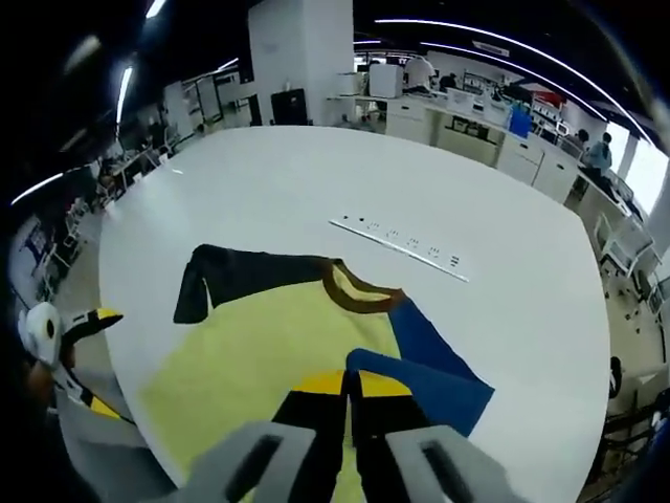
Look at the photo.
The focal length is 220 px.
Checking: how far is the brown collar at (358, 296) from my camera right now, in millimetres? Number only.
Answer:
320
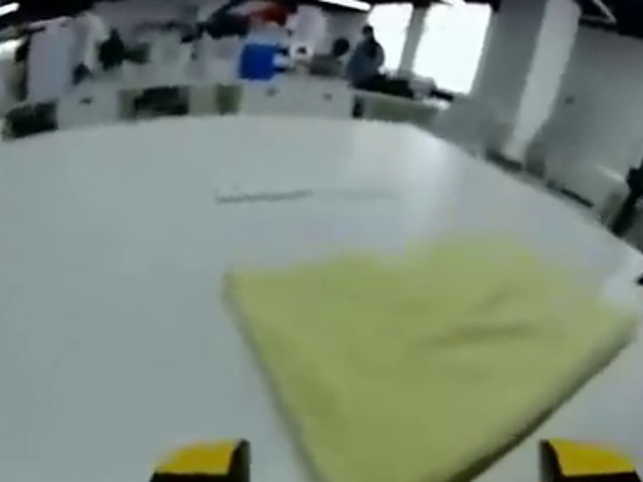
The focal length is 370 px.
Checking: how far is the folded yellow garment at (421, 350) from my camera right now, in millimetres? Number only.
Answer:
246
